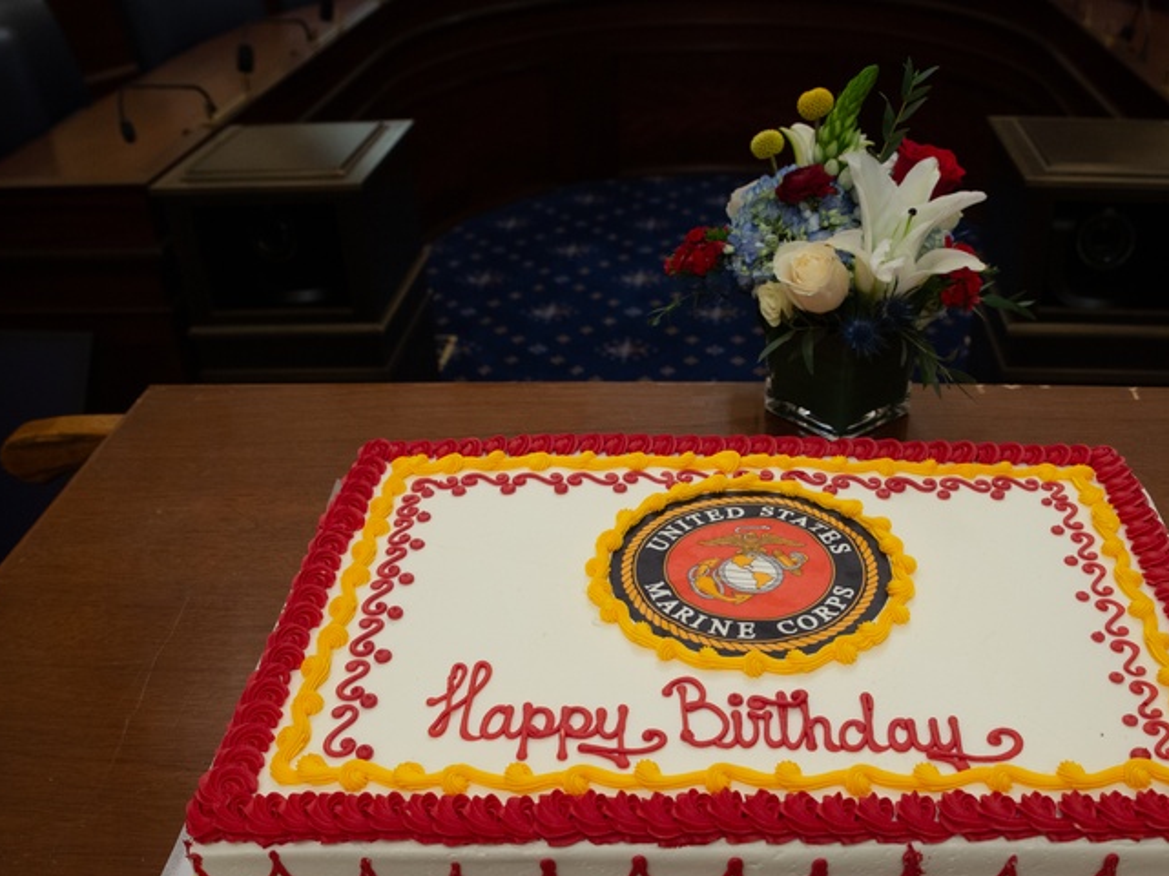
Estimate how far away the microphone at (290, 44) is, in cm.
289.7
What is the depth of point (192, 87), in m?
2.686
